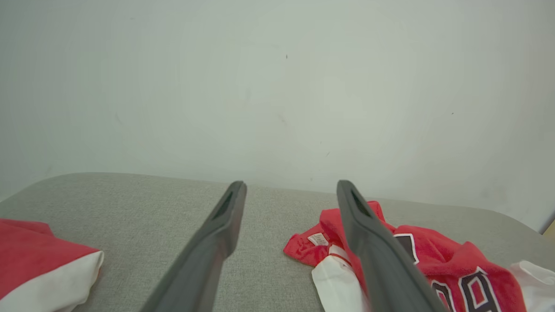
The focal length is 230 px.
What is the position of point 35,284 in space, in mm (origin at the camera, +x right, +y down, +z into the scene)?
(-156, 83, 142)

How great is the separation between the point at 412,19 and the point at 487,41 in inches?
10.42

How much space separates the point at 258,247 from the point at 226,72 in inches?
17.16

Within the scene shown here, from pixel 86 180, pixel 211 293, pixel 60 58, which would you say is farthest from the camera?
pixel 60 58

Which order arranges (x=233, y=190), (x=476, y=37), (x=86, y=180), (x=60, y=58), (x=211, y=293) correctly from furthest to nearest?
(x=476, y=37) > (x=60, y=58) > (x=86, y=180) > (x=233, y=190) > (x=211, y=293)

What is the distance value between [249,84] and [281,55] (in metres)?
0.105

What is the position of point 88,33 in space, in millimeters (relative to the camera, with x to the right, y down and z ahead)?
(-410, -266, 485)

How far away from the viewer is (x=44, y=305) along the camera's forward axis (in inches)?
5.44

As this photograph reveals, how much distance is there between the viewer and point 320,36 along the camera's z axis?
559 mm

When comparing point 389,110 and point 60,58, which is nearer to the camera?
point 60,58

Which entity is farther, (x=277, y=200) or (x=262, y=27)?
(x=262, y=27)

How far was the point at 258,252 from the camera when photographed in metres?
0.264

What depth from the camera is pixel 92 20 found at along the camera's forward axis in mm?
477

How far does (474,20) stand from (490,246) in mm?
616

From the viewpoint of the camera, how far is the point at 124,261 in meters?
0.224

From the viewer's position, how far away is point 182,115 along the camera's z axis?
0.583 m

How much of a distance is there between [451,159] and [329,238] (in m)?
0.733

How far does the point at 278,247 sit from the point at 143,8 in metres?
0.559

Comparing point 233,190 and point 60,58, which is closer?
point 233,190

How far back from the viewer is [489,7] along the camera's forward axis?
0.580 m

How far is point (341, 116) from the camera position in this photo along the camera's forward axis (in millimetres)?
646

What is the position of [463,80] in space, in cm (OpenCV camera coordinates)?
(56.2, -22.7, 65.2)

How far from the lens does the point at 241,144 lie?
2.084 ft
